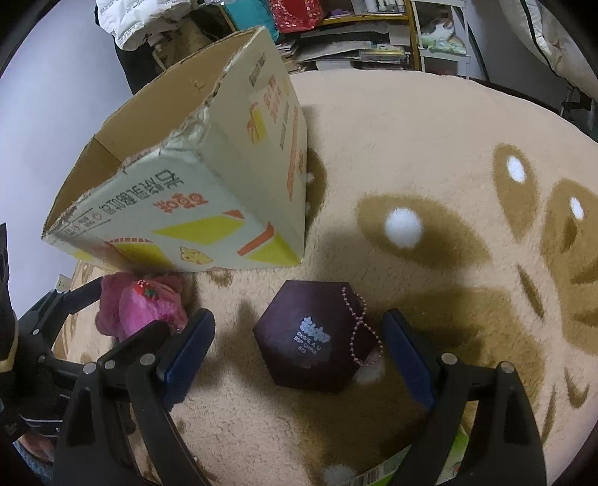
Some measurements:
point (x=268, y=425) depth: 11cm
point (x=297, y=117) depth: 16cm
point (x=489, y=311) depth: 9cm
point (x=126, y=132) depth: 18cm
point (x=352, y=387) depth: 10cm
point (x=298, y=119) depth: 16cm
